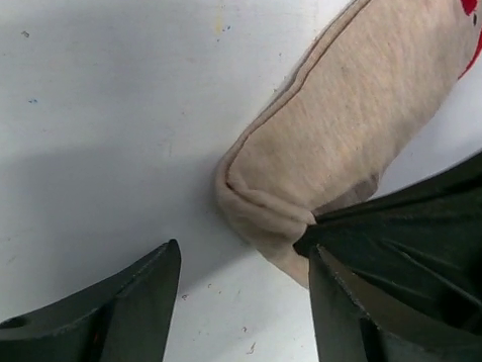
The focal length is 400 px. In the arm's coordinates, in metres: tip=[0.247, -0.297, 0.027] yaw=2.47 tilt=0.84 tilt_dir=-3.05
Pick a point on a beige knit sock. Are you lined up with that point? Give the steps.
Beige knit sock: at (376, 76)
Spot straight below the gripper: (215, 237)
Gap right in the image: about 0.087 m
Gap up in the image: about 0.062 m
Image right, in the arm's axes = (cos(yaw), sin(yaw)) = (cos(2.47), sin(2.47)) = (-0.783, 0.622)
Image up, in the arm's axes = (-sin(yaw), cos(yaw)) = (-0.622, -0.783)
Move = gap right * image right + gap up * image up = 0.087 * (-0.783, 0.622) + 0.062 * (-0.622, -0.783) = (-0.107, 0.006) m
Goal = tip + move = (0.247, -0.297) + (-0.107, 0.006) = (0.140, -0.291) m
Distance to move = sqrt((-0.107)^2 + 0.006^2) = 0.107 m
Lined up (within 0.02 m)? 0.107 >= 0.02, so no
